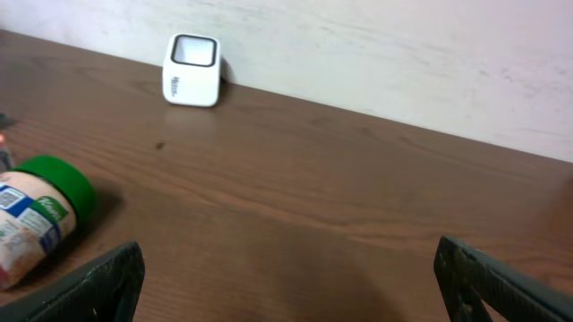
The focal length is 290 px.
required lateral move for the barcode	Left.
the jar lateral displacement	Left 177 millimeters.
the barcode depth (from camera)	200 millimeters.
